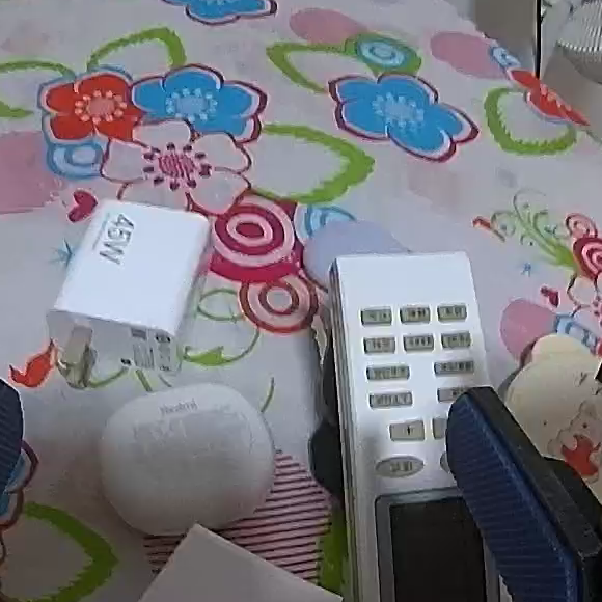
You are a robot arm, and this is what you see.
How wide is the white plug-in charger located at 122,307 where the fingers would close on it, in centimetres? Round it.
~4cm

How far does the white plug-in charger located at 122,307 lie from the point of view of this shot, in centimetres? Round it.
~21cm

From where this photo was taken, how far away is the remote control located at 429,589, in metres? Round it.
~0.14m

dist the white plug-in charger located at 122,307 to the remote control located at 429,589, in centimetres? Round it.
~13cm

